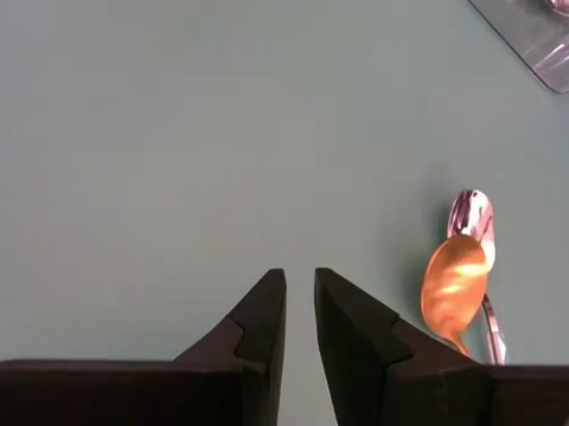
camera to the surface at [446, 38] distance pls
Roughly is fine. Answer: 11 in
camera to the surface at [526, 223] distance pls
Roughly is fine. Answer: 10 in
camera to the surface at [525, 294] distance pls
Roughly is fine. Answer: 9 in
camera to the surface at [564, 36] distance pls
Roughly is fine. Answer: 15 in
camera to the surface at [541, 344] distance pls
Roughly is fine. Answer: 9 in
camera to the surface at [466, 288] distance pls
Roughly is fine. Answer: 7 in
